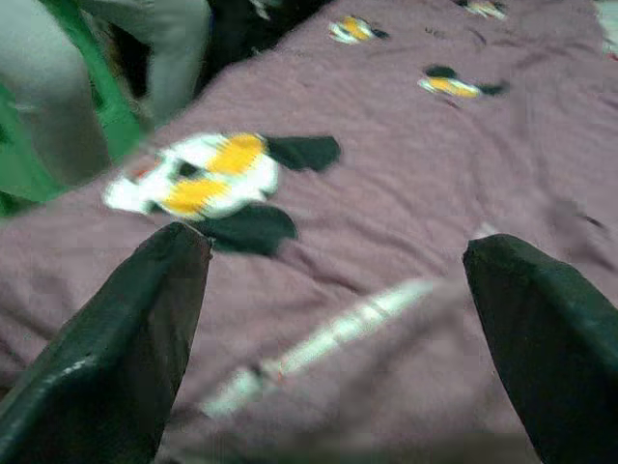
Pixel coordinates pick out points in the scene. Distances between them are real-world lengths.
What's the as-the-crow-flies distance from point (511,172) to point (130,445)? 0.451 metres
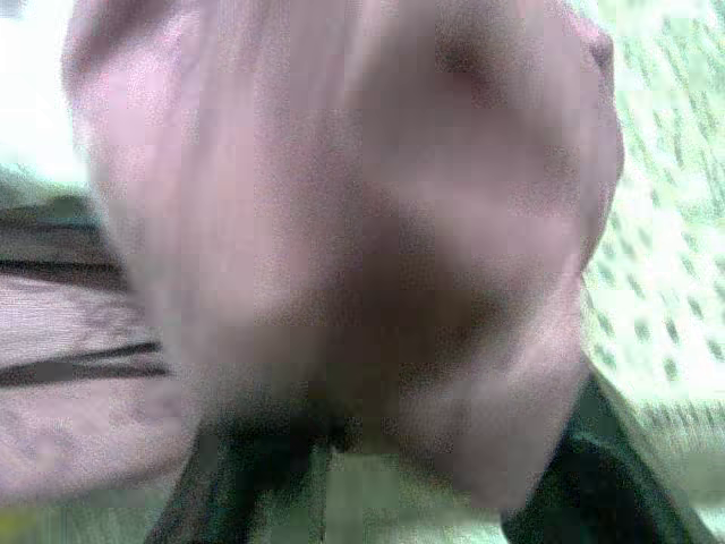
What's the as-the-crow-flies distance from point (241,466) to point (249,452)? 0.002 metres
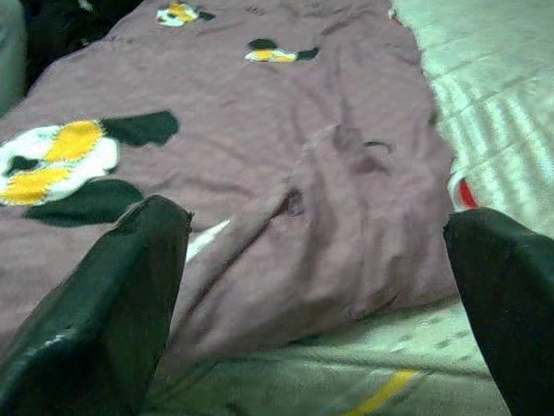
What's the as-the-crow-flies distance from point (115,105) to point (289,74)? 0.267 metres
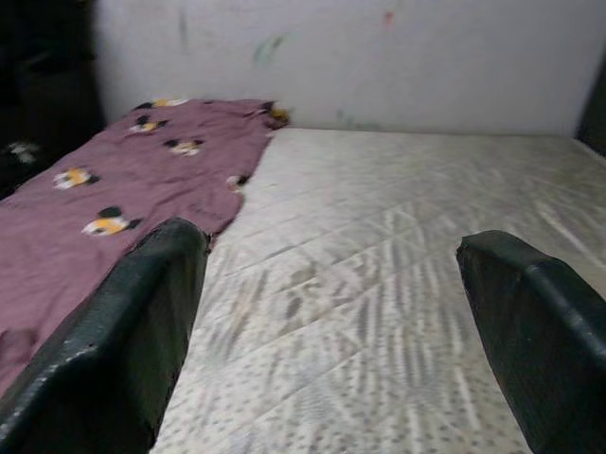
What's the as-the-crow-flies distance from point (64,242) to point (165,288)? 0.905 metres
